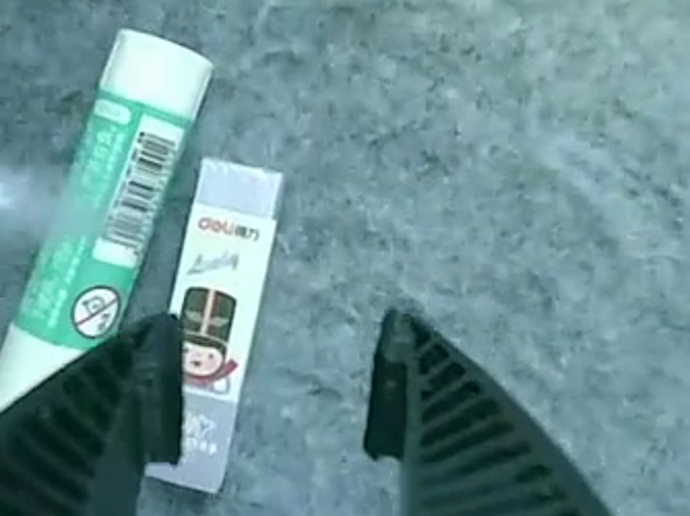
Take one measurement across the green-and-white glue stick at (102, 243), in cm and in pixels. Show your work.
Physical size: about 1.6 cm
Opposite edges: (57, 226), (140, 257)
Apparent size = sqrt((140 - 57)^2 + (257 - 226)^2) = 89 px
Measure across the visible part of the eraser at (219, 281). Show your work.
Physical size: about 5.9 cm
Opposite edges: (178, 484), (244, 165)
Apparent size = sqrt((244 - 178)^2 + (484 - 165)^2) = 326 px
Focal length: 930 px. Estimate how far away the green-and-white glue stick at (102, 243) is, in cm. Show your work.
Depth = focal length * physical size / apparent size = 930 * 1.6 / 89 = 16.7 cm
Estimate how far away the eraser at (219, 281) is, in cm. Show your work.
Depth = focal length * physical size / apparent size = 930 * 5.9 / 326 = 16.8 cm
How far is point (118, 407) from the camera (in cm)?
10.9
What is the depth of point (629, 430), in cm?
17.7
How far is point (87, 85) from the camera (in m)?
0.188
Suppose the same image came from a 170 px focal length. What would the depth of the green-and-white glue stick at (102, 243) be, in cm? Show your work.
Depth = focal length * physical size / apparent size = 170 * 1.6 / 89 = 3.1 cm
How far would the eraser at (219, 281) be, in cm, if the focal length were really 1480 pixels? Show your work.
Depth = focal length * physical size / apparent size = 1480 * 5.9 / 326 = 26.8 cm
